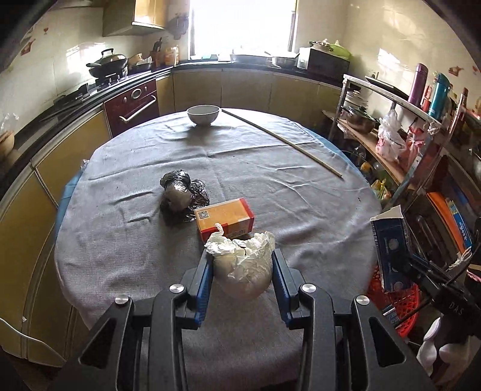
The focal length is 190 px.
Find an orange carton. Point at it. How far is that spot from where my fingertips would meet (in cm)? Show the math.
Where the fingertips would meet: pixel (239, 254), depth ≈ 13.1 cm
Orange carton: pixel (224, 220), depth ≈ 26.7 cm
Ahead = object depth − fingertip depth = 26.7 − 13.1 = 13.6 cm
Right of the fingertips ≈ -2.3 cm
Down from the fingertips ≈ -1.5 cm
Straight-line distance = √(ahead² + right² + down²) = √(13.6² + (-2.3)² + (-1.5)²) = 13.9 cm
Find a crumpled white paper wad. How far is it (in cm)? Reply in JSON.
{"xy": [245, 266], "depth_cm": 9.8}
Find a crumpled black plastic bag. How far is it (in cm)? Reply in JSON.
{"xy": [180, 195], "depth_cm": 29.7}
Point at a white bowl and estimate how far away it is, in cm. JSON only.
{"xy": [203, 114], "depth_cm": 54.3}
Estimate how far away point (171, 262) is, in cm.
26.3
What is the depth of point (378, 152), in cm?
64.7
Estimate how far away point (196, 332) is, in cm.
19.6
